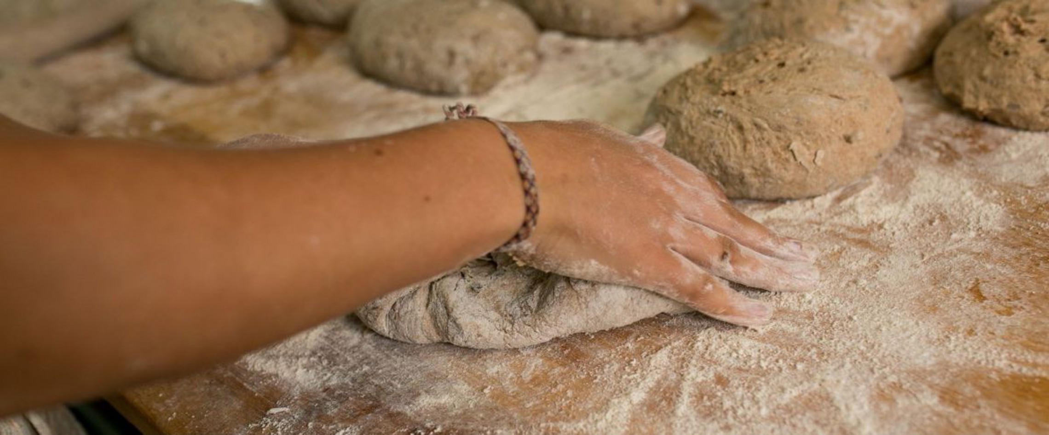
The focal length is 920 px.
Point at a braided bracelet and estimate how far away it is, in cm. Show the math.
Location: (521, 170)
Edges: (471, 104), (534, 229)
Size in pixels = sqrt((534 - 471)**2 + (229 - 104)**2) = 140 px
True size ~ 6.3 cm
Depth = focal length * true size / size in pixels = 920 * 6.3 / 140 = 41.4 cm
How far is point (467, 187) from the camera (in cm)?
39.7
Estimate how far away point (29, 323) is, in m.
0.31
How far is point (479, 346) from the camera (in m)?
0.49
